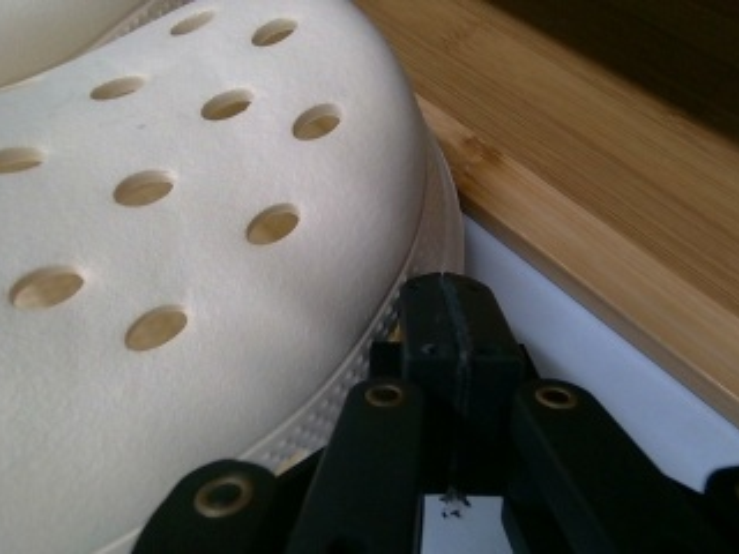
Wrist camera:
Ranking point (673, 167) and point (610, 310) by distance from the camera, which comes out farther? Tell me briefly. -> Probably point (673, 167).
